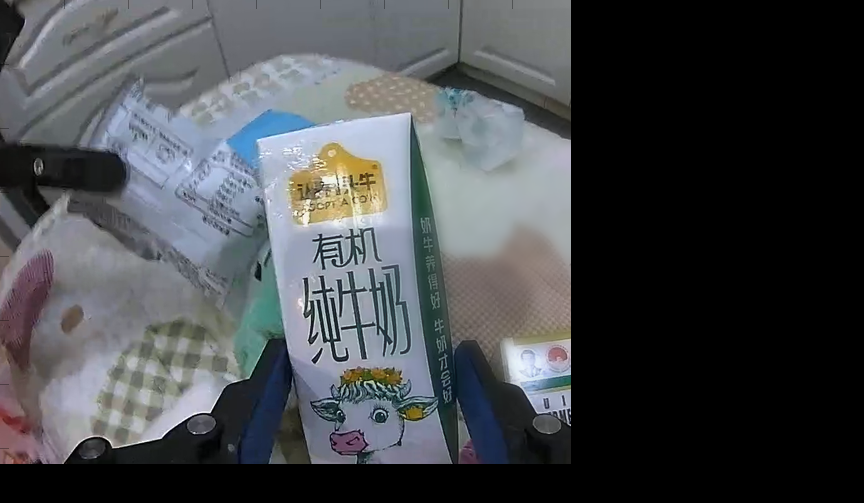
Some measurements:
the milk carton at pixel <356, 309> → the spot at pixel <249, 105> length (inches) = 11.7
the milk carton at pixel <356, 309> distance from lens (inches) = 4.0
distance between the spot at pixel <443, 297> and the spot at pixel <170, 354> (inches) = 6.0
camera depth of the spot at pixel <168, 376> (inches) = 7.4
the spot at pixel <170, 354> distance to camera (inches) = 7.8
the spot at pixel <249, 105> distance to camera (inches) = 14.1
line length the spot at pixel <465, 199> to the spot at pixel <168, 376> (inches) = 7.9
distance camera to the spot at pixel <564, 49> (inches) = 34.1
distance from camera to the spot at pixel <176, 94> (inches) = 29.4
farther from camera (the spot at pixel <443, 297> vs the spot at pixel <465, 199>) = spot at pixel <465, 199>
